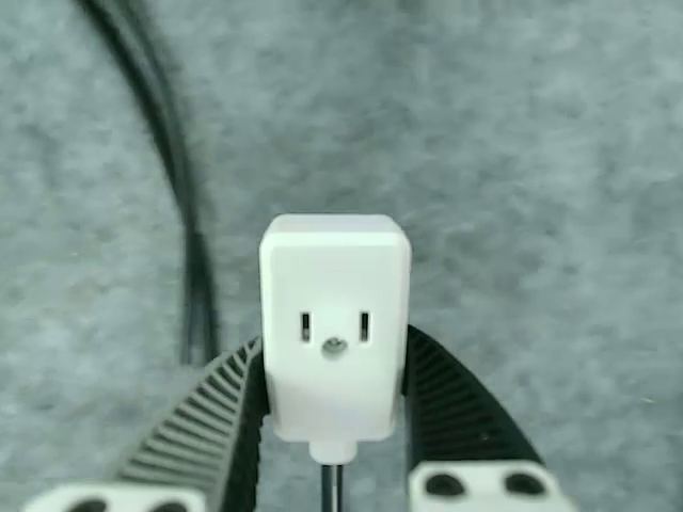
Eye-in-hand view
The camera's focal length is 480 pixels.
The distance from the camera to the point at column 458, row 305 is 15 centimetres.
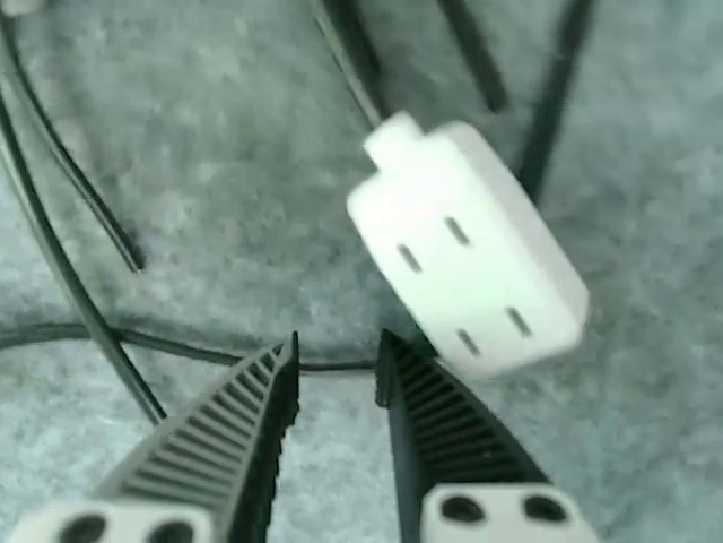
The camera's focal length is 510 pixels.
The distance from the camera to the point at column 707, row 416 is 13 centimetres.
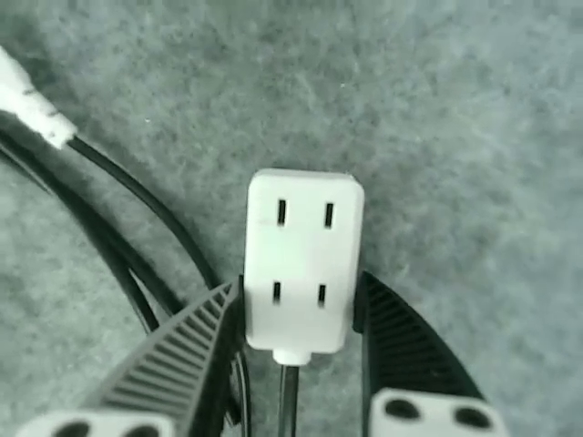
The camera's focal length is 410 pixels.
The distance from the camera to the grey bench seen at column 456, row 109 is 12 centimetres.
